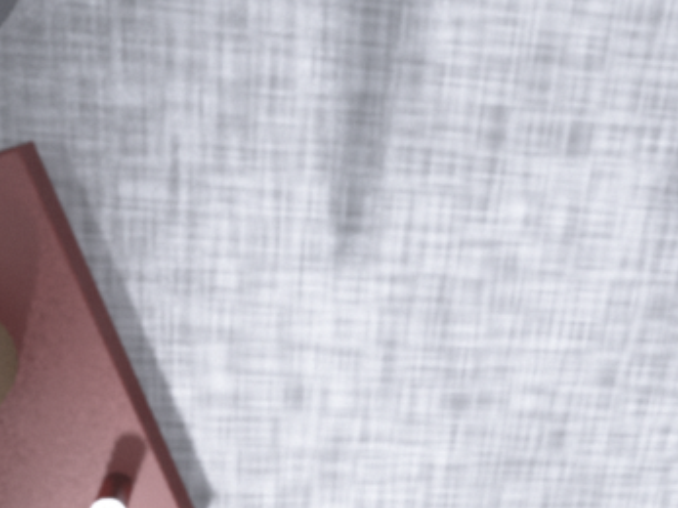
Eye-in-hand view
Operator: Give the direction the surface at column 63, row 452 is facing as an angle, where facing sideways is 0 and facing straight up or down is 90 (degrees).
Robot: 90
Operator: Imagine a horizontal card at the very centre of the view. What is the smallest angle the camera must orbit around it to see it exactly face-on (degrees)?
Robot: 16
